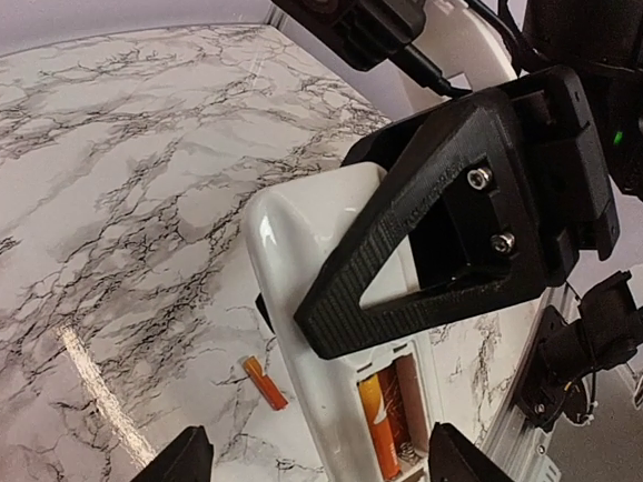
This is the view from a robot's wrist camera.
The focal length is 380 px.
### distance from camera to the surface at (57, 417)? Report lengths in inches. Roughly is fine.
7 in.

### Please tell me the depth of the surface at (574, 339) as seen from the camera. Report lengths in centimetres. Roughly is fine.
35 cm.

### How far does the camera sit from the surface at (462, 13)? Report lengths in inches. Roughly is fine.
4 in.

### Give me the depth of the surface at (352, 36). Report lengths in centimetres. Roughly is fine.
11 cm.

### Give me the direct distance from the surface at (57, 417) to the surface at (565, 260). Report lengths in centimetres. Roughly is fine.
28 cm.

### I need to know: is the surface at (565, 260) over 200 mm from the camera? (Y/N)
N.

